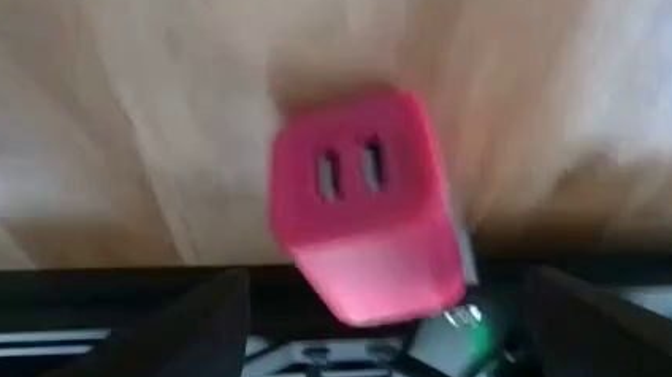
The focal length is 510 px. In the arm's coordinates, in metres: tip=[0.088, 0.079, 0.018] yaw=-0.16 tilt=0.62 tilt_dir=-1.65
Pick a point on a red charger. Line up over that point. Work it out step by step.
Red charger: at (363, 206)
Where the gripper would land: (398, 282)
Error right in the image ≈ -0.008 m
Error up in the image ≈ 0.017 m
Image right, in the arm's axes = (cos(yaw), sin(yaw)) = (cos(-0.16), sin(-0.16)) = (0.987, -0.159)
Image up, in the arm's axes = (-sin(yaw), cos(yaw)) = (0.159, 0.987)
Move = error right × image right + error up × image up = -0.008 × (0.987, -0.159) + 0.017 × (0.159, 0.987) = (-0.005, 0.018) m
Goal = tip + move = (0.088, 0.079) + (-0.005, 0.018) = (0.083, 0.097) m
Distance to move = √((-0.005)² + 0.018²) = 0.019 m
Lined up already (within 0.02 m)? 0.019 < 0.02, so yes
